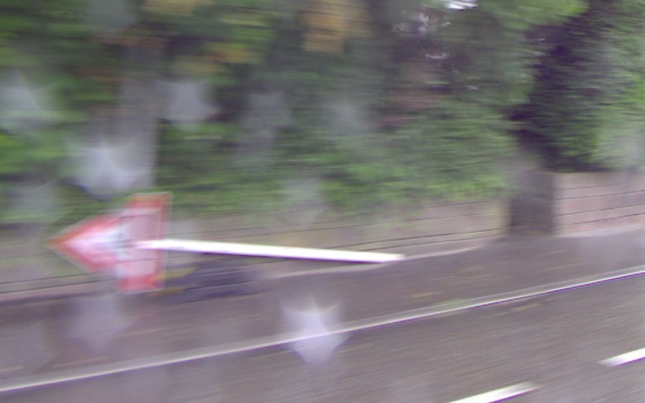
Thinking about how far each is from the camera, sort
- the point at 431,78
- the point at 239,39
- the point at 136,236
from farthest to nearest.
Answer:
the point at 431,78
the point at 136,236
the point at 239,39

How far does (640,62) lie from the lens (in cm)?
955

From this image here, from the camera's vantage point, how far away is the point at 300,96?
653 centimetres

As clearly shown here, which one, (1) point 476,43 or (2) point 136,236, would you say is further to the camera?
(1) point 476,43

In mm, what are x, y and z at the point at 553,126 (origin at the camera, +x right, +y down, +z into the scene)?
(3142, -979, 9472)

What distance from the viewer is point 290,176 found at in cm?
680

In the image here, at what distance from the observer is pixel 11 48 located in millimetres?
5194

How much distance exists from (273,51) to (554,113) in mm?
4801

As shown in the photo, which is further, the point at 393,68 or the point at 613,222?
the point at 613,222

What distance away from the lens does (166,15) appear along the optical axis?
5.62 meters

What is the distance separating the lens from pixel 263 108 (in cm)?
648

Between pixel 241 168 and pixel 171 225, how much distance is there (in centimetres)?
84

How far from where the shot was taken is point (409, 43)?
780 cm

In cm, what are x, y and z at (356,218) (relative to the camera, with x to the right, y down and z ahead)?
(35, 16, 739)

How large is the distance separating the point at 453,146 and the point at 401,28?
5.17 feet

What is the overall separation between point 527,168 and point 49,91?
6.53 m

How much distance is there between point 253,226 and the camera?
6.74 meters

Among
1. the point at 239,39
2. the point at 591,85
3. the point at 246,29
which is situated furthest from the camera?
the point at 591,85

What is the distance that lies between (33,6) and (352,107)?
318cm

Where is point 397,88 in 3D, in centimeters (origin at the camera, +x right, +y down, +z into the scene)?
(78, -113, 724)

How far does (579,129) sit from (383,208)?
11.0 ft

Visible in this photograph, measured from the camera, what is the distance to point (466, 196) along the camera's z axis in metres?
8.33

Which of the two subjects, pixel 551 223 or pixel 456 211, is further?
pixel 551 223
